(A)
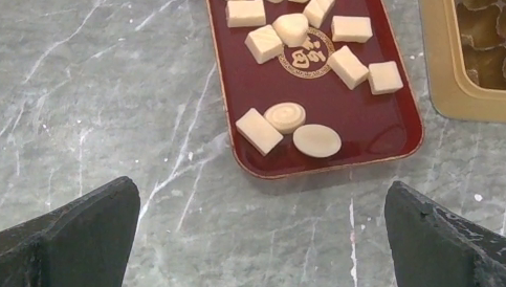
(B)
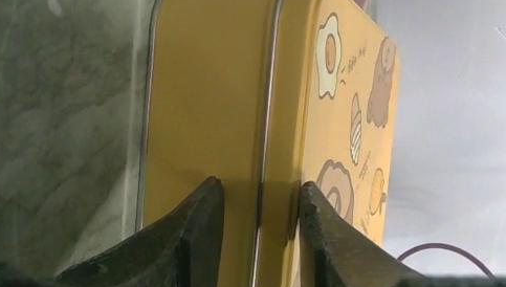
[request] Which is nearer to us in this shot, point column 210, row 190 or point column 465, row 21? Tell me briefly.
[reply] Going with point column 210, row 190.
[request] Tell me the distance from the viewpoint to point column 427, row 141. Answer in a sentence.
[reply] It's about 594 millimeters away.
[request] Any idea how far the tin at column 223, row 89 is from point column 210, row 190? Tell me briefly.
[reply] 34 millimeters
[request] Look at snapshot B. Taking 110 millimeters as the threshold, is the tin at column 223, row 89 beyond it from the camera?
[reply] yes
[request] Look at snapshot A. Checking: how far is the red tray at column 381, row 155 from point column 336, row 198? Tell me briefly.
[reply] Best guess: 57 millimeters.
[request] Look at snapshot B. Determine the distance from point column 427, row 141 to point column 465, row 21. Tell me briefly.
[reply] Estimated: 164 millimeters.
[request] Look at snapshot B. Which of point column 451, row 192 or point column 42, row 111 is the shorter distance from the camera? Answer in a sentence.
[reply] The closer one is point column 42, row 111.
